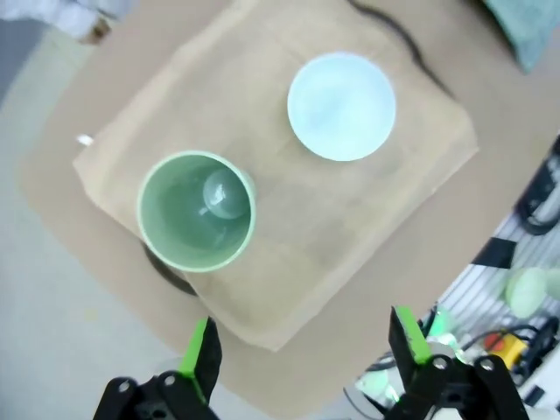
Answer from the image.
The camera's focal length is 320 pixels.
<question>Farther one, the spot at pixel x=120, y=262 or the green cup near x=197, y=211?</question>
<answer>In this photo, of the spot at pixel x=120, y=262 and the green cup near x=197, y=211, the more distant one is the spot at pixel x=120, y=262.</answer>
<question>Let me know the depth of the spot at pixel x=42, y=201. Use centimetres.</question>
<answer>The estimated depth of the spot at pixel x=42, y=201 from the camera is 35.8 centimeters.</answer>
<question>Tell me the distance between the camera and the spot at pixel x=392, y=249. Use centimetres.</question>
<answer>Along the camera's viewing axis, the spot at pixel x=392, y=249 is 39.8 centimeters out.</answer>
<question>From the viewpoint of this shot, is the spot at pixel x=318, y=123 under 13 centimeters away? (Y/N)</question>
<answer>N.</answer>
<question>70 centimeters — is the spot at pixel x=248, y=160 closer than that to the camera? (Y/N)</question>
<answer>Y.</answer>
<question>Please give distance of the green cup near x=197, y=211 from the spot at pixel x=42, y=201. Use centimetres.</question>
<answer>The green cup near x=197, y=211 and the spot at pixel x=42, y=201 are 25.4 centimeters apart.</answer>
